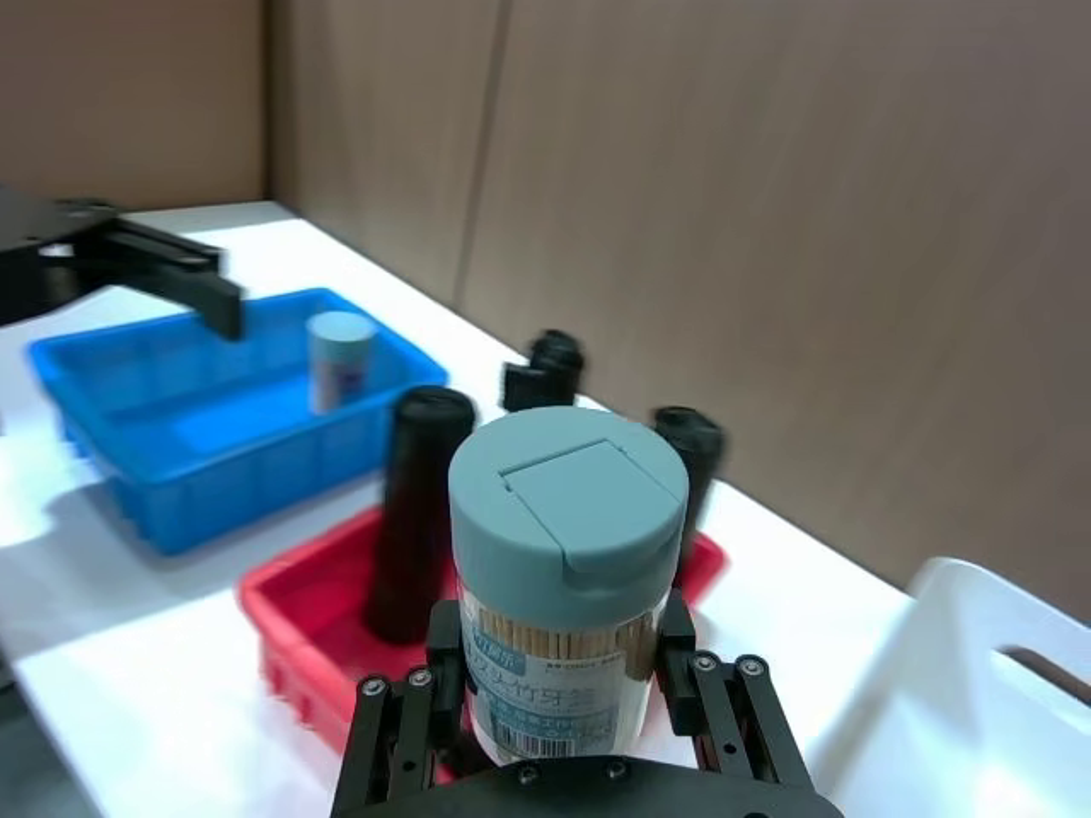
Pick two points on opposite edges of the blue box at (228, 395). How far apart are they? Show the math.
Real span ≈ 23.7 cm
Edges: (89, 456), (388, 327)
Span in the image = √((388 − 89)² + (456 − 327)²) = 326 px
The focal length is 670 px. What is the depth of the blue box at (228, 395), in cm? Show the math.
Depth = focal length × real span / span in the image = 670 × 23.7 / 326 = 48.7 cm
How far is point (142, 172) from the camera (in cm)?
79.7
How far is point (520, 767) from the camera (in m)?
0.111
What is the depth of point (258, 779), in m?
0.325
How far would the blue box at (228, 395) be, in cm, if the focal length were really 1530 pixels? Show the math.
Depth = focal length × real span / span in the image = 1530 × 23.7 / 326 = 111.2 cm
